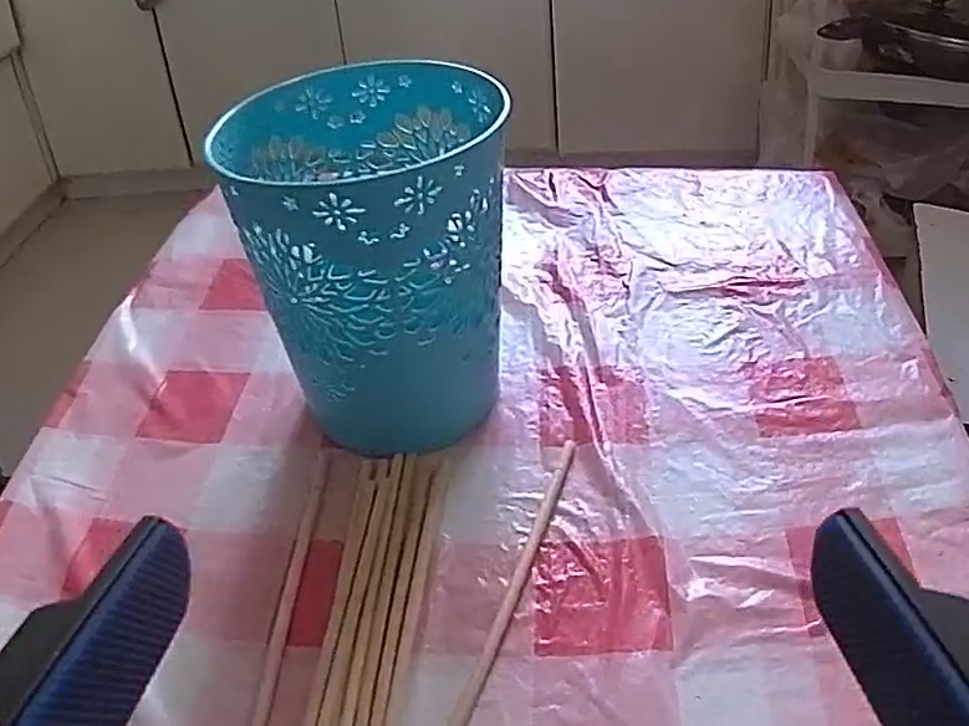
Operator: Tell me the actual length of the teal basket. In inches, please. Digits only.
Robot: 7.6
